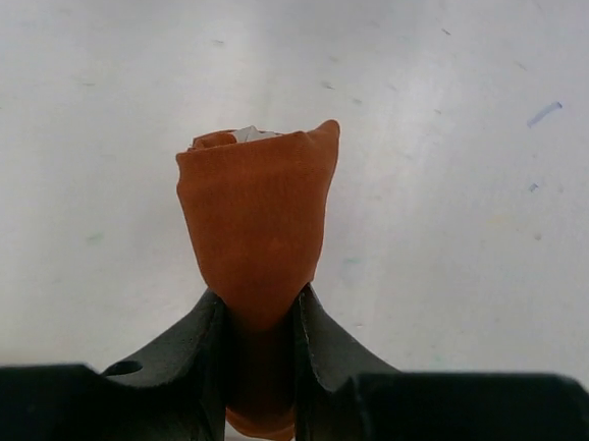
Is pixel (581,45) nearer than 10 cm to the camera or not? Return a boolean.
false
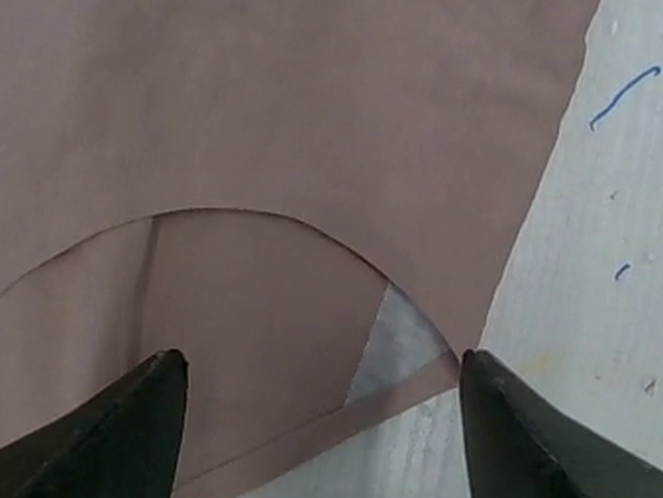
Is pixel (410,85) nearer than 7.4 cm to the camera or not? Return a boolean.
false
